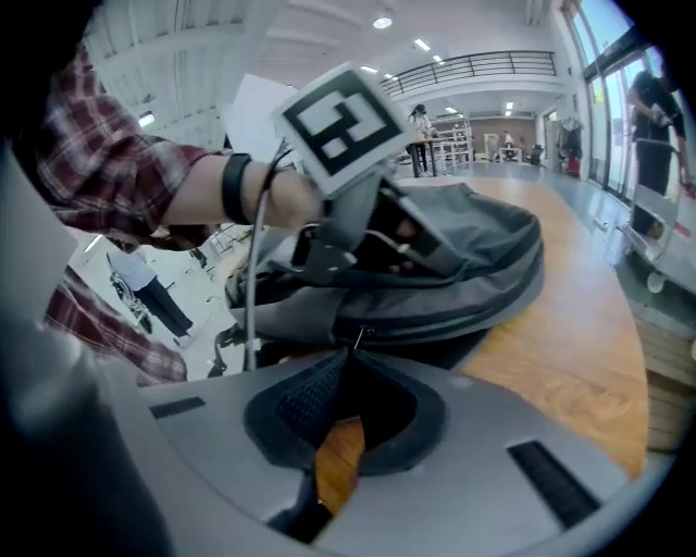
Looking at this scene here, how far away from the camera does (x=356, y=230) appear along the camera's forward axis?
115 mm

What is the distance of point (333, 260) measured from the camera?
140 mm

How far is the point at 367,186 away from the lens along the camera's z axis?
103 millimetres

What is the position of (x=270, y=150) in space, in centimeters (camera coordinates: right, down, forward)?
(-160.7, -240.5, 261.3)

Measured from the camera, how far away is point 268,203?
0.141 m

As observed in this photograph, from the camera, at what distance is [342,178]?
3.66 inches

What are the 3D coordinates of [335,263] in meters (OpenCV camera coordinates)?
(-0.014, -0.007, 0.142)

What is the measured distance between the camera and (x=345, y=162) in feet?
0.294

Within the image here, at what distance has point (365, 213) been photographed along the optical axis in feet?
0.364

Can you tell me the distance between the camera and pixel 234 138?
2.010 meters

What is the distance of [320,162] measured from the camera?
90 mm

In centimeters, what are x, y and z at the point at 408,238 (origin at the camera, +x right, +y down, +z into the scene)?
(5.2, -3.0, 14.3)
